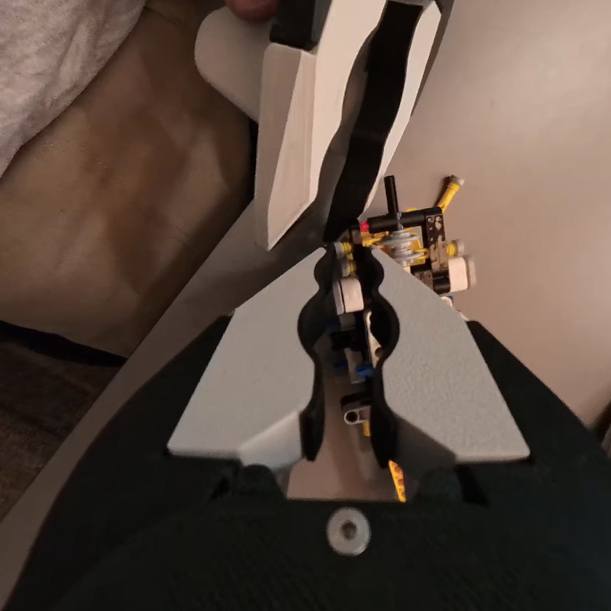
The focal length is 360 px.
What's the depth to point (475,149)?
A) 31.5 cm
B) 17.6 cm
B) 17.6 cm
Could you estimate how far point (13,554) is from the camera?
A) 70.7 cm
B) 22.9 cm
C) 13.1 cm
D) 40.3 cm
B) 22.9 cm
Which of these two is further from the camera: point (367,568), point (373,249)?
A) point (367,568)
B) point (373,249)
B) point (373,249)
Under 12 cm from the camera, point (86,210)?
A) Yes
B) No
B) No
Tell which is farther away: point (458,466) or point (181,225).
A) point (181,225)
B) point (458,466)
A) point (181,225)
